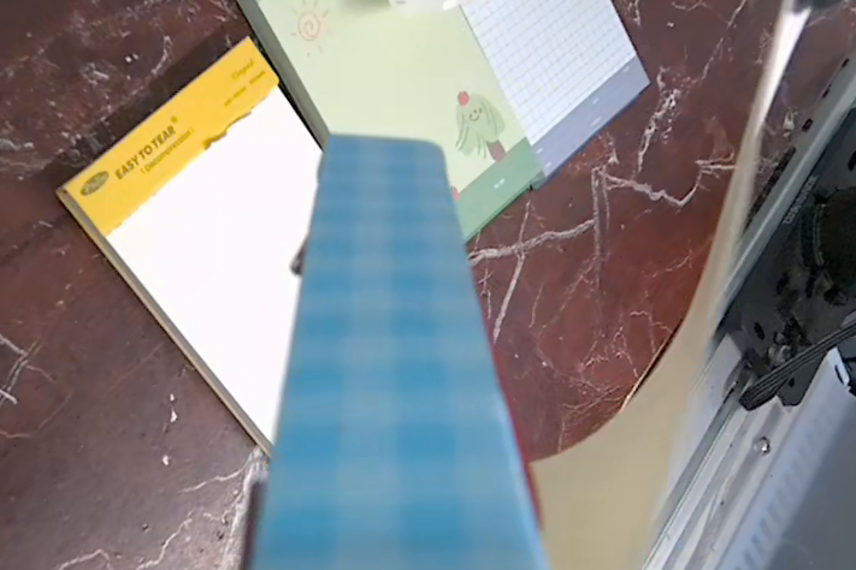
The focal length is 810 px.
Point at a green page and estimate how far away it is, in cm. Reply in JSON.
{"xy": [383, 73], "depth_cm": 34.0}
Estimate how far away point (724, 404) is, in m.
0.451
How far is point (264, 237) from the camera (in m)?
0.312
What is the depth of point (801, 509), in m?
0.477
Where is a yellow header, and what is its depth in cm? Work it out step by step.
Location: (102, 194)
Endpoints: (78, 215), (268, 62)
Size in pixels = √((268 − 78)² + (215 − 62)²) = 244 px
True size ≈ 9.2 cm
Depth = focal length × true size / size in pixels = 810 × 9.2 / 244 = 30.5 cm
